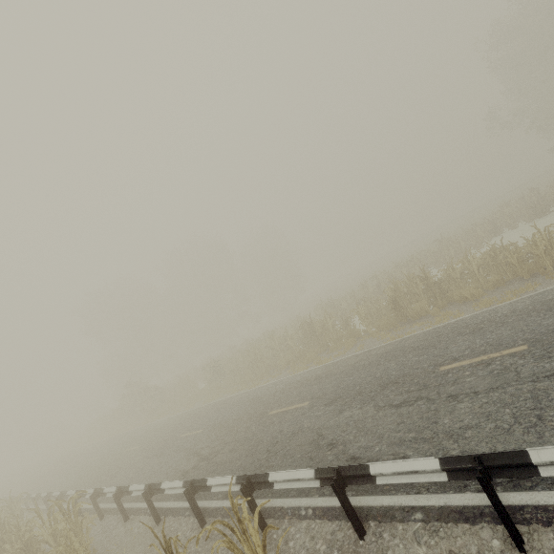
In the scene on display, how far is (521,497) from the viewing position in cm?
376

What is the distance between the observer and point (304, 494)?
19.1ft

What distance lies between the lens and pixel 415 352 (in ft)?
29.9

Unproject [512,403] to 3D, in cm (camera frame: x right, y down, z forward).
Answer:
(387, 208, 516)

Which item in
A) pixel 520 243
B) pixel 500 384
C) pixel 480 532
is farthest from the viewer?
pixel 520 243

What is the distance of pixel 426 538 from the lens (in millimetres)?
4005

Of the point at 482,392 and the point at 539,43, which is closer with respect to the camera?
the point at 482,392

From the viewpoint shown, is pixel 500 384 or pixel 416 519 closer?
pixel 416 519

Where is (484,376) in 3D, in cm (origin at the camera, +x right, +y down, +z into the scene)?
(412, 198, 621)

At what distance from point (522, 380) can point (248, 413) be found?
357 inches

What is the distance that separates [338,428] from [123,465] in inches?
486

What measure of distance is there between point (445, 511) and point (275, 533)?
118 inches

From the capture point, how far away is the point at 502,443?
4.55 metres

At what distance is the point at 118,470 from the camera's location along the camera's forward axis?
13.9 meters

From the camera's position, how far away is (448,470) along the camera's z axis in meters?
3.81

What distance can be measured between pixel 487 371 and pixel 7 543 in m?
13.9

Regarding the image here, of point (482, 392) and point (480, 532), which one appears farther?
point (482, 392)

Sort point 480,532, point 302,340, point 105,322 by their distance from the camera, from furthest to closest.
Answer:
point 105,322, point 302,340, point 480,532

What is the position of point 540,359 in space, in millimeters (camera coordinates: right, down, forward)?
(4879, 1534, 5828)

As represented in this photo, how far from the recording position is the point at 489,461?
3563 mm
